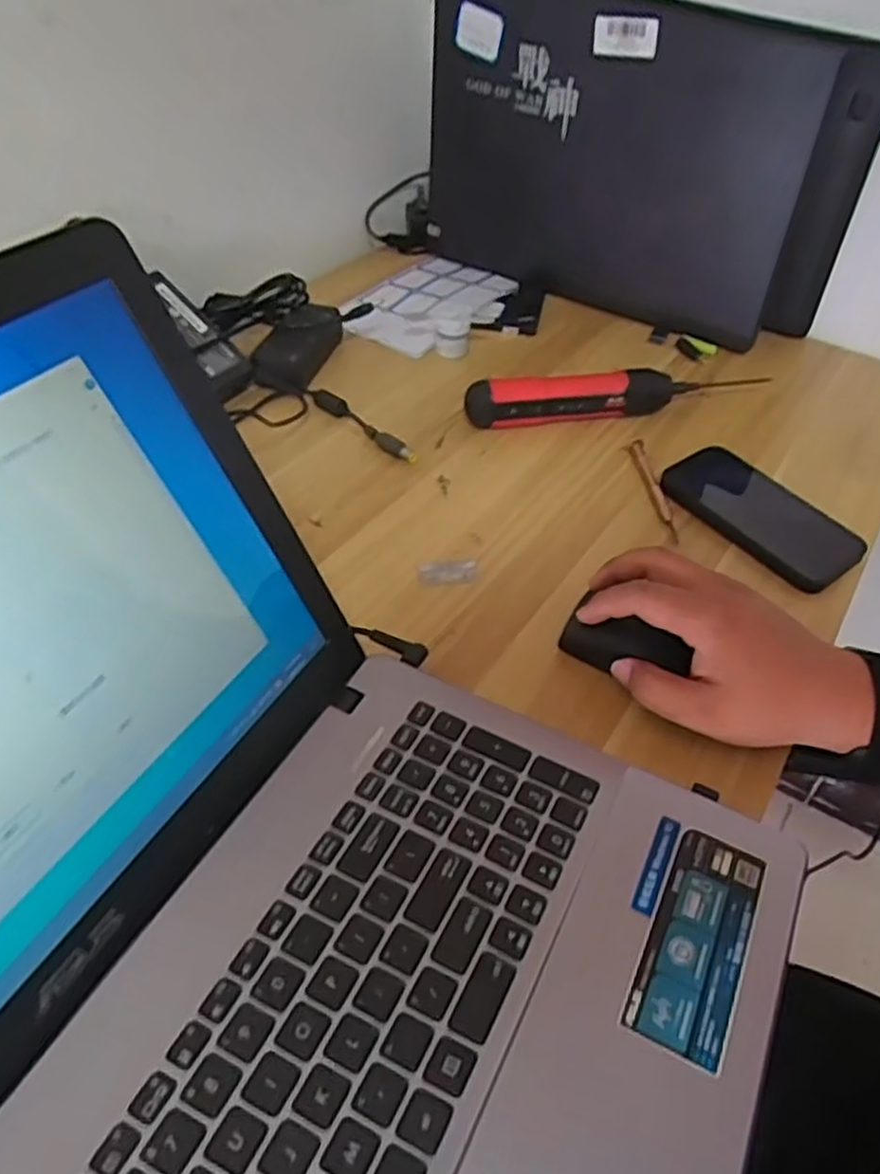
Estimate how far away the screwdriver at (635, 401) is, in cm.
64.0
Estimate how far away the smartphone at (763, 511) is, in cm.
56.0
